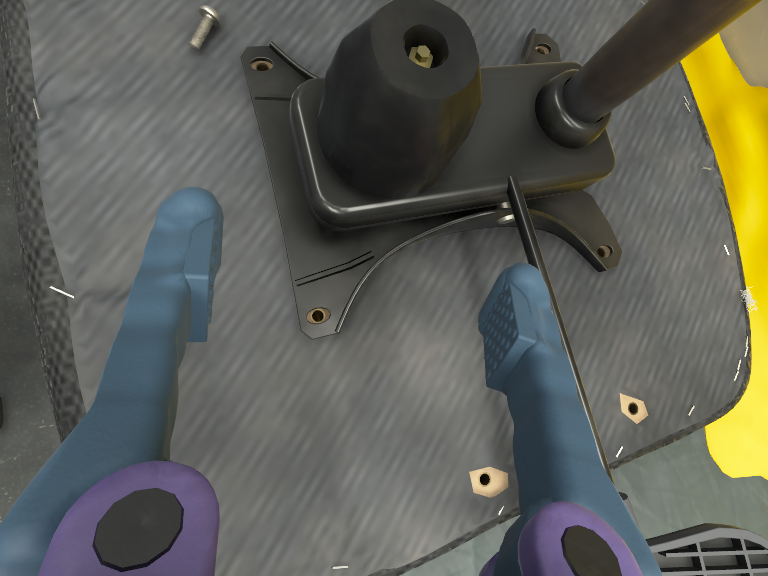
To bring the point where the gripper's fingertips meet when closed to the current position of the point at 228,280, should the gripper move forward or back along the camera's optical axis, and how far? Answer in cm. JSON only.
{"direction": "forward", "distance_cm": 7.8}

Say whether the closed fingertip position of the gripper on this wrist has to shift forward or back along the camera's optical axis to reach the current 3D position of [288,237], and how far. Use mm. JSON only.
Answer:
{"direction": "forward", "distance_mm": 86}

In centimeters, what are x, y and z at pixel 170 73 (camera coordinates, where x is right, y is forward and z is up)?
(-12.0, 22.4, 12.1)

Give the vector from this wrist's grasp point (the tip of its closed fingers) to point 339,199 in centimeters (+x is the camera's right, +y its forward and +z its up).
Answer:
(-1.4, 5.1, 3.4)

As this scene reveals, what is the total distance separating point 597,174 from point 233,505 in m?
0.26

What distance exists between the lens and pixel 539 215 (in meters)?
0.24

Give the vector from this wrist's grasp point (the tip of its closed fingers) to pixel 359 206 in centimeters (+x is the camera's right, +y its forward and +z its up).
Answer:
(-0.5, 5.3, 3.1)

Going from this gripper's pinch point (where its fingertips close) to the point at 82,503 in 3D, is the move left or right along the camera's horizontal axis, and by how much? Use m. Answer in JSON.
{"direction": "left", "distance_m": 0.030}

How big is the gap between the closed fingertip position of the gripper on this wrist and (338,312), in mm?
91

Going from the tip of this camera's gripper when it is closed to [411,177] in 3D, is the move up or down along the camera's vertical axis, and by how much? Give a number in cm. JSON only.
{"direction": "up", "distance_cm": 3.9}

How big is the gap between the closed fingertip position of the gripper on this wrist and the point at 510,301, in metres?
0.05

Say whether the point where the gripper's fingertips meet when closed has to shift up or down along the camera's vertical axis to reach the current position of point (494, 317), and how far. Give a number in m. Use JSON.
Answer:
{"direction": "down", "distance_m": 0.018}

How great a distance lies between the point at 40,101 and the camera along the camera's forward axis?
20.6 cm

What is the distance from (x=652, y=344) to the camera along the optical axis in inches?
10.70

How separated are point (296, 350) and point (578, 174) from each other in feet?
0.60

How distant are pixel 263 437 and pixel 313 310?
71 mm

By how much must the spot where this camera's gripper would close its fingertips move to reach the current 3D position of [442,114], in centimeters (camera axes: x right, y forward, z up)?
(2.7, 0.5, 5.3)

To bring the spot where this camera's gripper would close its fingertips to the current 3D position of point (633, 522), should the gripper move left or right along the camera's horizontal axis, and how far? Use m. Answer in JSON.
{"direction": "right", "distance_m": 0.051}

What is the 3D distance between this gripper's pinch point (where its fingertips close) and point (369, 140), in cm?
5.2

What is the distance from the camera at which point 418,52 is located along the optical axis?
14.0cm
